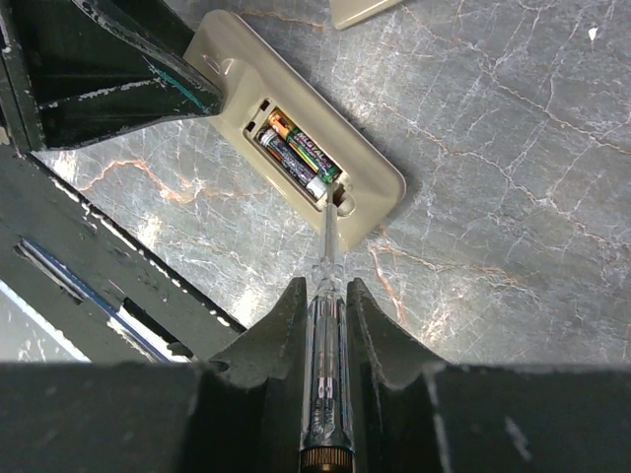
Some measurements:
For this image, determine the depth of point <166, 345>. In centimeters, please.
Answer: 30.3
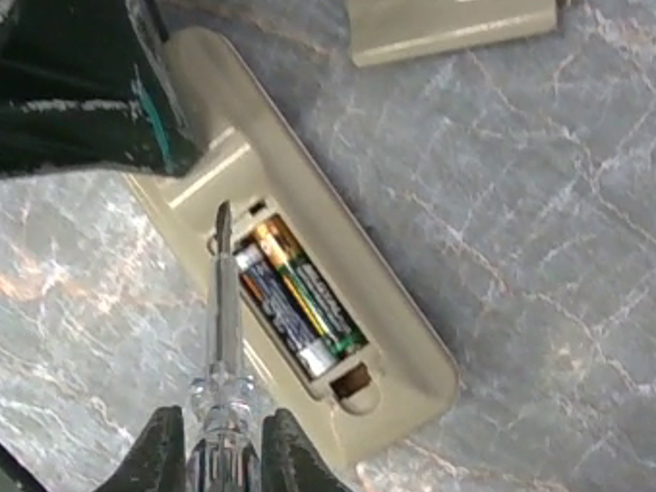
For this image, determine the depth of point <610, 260>. In centimeters, please.
Answer: 24.1
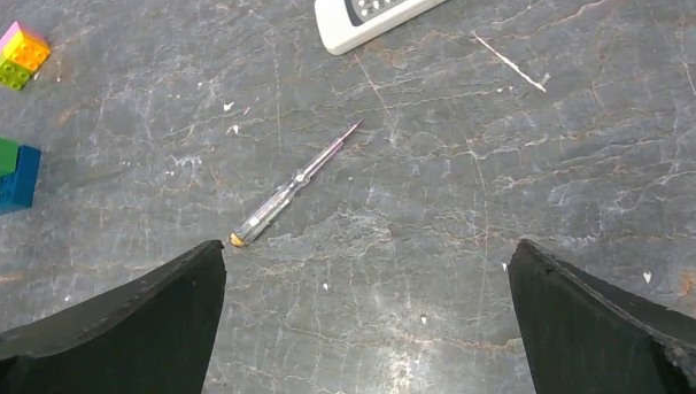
For this image, determine the depth of point <540, 45>. In centimeters, please.
Answer: 30.5
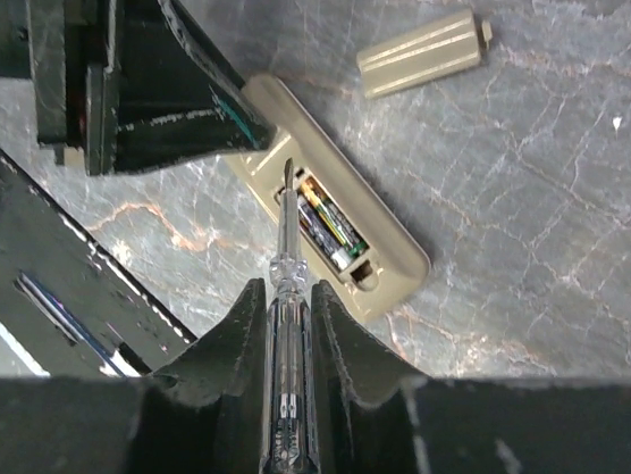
For this image, determine the depth of point <42, 262>. In centimeters, please.
Answer: 34.8
